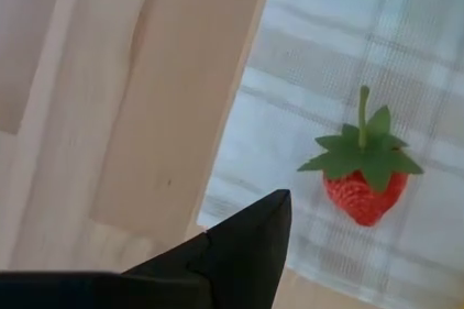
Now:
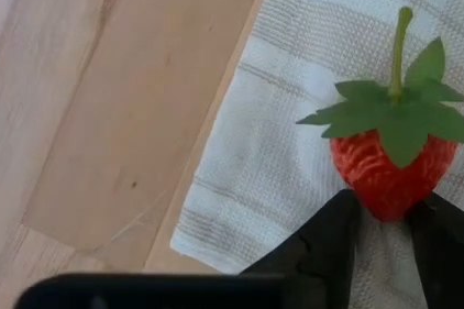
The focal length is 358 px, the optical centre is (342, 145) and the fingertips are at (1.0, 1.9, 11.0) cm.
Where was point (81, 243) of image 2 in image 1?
[135, 229]
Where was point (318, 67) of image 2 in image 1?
[301, 88]
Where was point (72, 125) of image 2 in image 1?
[118, 142]
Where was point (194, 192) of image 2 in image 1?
[214, 184]
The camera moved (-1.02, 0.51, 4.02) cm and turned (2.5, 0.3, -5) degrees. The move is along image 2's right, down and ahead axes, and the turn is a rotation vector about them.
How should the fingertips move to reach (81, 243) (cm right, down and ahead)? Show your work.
In image 1: (135, 229)
Lens distortion: small
Without the rotation = (135, 229) rotated by (-2.5, -0.3, 5) degrees = (123, 227)
Disparity in x = 123 − 81 = 42 px
Pixels from centre = 123 − 342 = -219 px
Depth = (focal length × move right − pixels from centre × move ahead) ÷ disparity = (358 × (-1.02) − (-219) × 4.02) ÷ 42 = (-365.16 − (-880.38)) ÷ 42 = 515.22 ÷ 42 = 12.3 cm
Right of the camera = (x − centre x) × depth ÷ focal length = (81 − 342) × 12.3 ÷ 358 = -9.0 cm
Down from the camera = (y − centre y) × depth ÷ focal length = (243 − 145) × 12.3 ÷ 358 = 3.4 cm
Offset = (right, down, depth) − fingertips = (-9.0, 3.4, 12.3) − (1.0, 1.9, 11.0) = (-10.0, 1.5, 1.3) cm
Between the fingers? no
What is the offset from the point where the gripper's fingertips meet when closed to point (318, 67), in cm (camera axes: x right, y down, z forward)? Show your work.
In image 1: (301, 88)
Lens distortion: small
Without the rotation = (301, 88) rotated by (-2.5, -0.3, 5) degrees = (304, 100)
Disparity in y = 100 − 67 = 33 px
Pixels from centre = 100 − 145 = -45 px
Depth = (focal length × move down − pixels from centre × move ahead) ÷ disparity = (358 × 0.51 − (-45) × 4.02) ÷ 33 = (182.58 − (-180.9)) ÷ 33 = 363.48 ÷ 33 = 11.0 cm
Right of the camera = (x − centre x) × depth ÷ focal length = (318 − 342) × 11.0 ÷ 358 = -0.7 cm
Down from the camera = (y − centre y) × depth ÷ focal length = (67 − 145) × 11.0 ÷ 358 = -2.4 cm
Offset = (right, down, depth) − fingertips = (-0.7, -2.4, 11.0) − (1.0, 1.9, 11.0) = (-1.7, -4.3, 0.0) cm
Between the fingers? no
